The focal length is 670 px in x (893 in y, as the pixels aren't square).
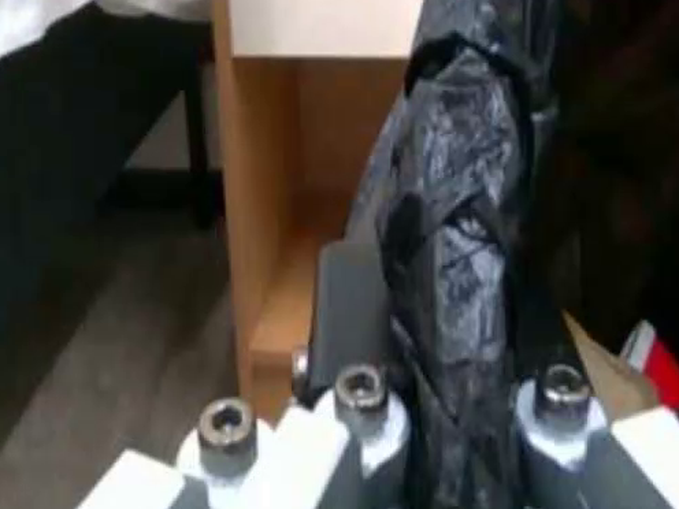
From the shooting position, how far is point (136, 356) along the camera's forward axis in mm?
759

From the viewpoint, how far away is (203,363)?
749 mm

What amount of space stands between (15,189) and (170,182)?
588 mm

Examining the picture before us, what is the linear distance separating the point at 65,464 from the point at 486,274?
628 mm

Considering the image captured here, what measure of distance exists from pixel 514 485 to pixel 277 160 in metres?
0.65

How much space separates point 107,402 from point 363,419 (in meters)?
0.66

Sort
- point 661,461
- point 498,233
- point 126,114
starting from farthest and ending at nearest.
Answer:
1. point 126,114
2. point 498,233
3. point 661,461

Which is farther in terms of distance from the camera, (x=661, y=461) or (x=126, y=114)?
(x=126, y=114)

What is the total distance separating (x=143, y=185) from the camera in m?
1.01

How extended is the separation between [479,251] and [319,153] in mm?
802

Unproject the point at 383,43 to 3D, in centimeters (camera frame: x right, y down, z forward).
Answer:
(3.5, -12.4, 52.1)

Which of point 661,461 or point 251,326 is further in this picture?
point 251,326

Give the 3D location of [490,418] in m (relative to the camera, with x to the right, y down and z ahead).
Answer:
(0.021, 0.017, 0.094)

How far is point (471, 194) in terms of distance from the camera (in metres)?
0.10

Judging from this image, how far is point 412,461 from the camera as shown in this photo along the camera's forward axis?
9.9 centimetres

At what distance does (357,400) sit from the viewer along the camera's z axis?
0.318 ft

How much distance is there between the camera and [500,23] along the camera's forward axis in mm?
110

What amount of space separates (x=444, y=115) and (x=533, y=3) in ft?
0.07

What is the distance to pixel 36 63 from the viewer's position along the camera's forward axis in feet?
1.45

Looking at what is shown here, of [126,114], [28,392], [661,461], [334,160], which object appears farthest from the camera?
[334,160]

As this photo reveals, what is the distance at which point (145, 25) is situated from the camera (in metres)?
0.65

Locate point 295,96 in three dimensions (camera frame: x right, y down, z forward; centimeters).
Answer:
(-5.4, -14.8, 83.4)

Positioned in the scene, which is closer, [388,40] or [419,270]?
[419,270]
